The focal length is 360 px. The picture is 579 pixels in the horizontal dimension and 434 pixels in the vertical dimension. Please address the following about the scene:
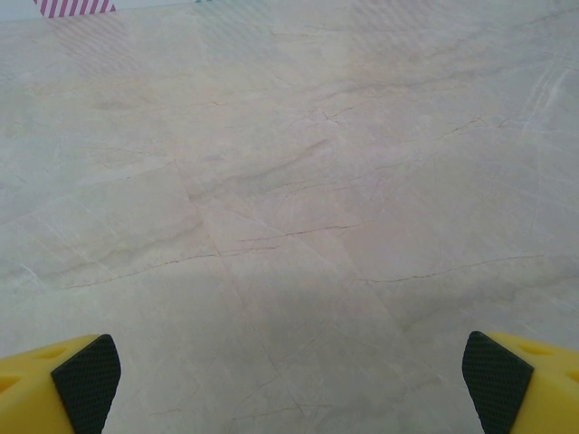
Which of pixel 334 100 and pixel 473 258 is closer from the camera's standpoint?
pixel 473 258

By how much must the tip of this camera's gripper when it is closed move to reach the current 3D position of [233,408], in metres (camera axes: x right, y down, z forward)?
(-0.022, 0.042, 0.050)

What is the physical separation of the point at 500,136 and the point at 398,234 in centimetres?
10.2

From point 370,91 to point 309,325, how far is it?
179 mm

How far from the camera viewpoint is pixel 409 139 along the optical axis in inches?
8.87

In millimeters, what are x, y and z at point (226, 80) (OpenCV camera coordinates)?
(-47, -110, 284)

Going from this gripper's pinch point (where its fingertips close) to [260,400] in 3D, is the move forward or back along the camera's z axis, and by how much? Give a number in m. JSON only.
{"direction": "forward", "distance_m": 0.051}

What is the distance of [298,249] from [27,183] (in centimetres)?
19.1

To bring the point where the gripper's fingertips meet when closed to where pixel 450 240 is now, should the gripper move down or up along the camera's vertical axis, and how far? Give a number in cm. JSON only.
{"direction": "up", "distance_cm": 2.4}

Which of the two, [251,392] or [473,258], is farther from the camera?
[473,258]

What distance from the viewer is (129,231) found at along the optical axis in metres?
0.20

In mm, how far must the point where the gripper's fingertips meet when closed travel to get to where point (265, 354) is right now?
67

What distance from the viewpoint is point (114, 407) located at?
148mm

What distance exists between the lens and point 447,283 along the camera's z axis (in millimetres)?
165

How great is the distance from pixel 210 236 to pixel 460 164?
0.495 ft

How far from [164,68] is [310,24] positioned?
13.9cm

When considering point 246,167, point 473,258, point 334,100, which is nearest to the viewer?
point 473,258

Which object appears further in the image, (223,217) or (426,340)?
(223,217)

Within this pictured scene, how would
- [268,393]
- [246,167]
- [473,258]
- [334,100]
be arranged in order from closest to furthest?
[268,393] < [473,258] < [246,167] < [334,100]

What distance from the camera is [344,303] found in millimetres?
165

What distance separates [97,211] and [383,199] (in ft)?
0.56

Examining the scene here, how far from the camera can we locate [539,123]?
222 millimetres

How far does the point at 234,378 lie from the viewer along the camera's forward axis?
0.491 feet

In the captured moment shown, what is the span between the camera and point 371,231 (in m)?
0.19

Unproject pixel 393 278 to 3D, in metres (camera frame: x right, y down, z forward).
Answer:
(0.052, 0.029, 0.170)

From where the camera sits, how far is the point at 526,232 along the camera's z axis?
177 mm

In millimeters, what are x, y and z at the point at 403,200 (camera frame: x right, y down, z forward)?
(66, -10, 197)
